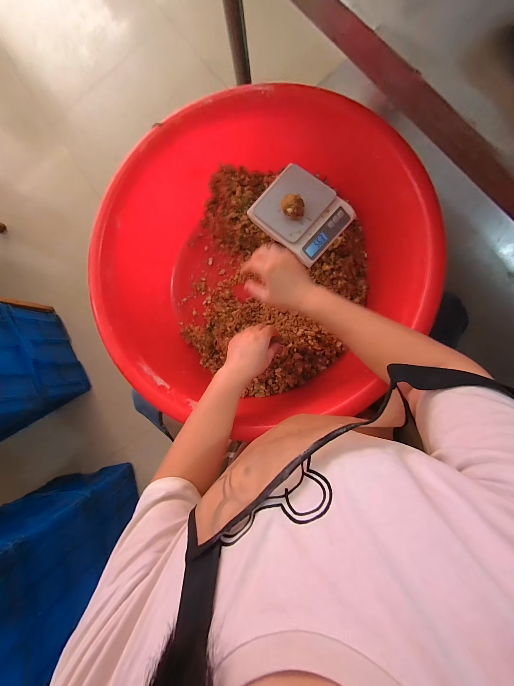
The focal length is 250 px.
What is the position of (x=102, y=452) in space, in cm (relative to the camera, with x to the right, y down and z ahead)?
(-76.3, 53.8, 121.4)

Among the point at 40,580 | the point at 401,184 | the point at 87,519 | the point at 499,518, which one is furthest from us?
the point at 87,519

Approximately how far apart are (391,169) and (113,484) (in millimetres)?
1354

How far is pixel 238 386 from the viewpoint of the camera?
42.5 cm

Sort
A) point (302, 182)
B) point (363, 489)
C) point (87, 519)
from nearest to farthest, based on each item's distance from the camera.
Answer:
point (363, 489)
point (302, 182)
point (87, 519)

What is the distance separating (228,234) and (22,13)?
6.026 feet

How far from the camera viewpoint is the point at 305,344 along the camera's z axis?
0.530 metres

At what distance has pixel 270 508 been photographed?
0.222m

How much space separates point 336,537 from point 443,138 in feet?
1.532

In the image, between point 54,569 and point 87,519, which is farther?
point 87,519

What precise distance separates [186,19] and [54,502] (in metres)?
2.287

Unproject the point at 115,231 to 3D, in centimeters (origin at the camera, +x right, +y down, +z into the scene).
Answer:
(-28.4, -22.3, 49.5)

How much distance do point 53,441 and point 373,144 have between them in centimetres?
190.6

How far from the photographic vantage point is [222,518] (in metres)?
0.232

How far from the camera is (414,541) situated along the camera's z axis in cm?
15.8

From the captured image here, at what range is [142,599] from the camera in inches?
8.09

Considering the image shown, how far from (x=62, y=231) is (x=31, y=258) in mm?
217

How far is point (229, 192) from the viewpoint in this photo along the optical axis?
1.852 ft

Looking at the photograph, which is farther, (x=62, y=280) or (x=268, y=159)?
(x=62, y=280)

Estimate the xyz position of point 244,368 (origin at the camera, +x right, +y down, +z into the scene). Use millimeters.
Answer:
(-23, 44, 430)

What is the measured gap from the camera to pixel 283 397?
1.717 ft

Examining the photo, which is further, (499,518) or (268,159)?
(268,159)

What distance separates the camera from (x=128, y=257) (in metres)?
0.535
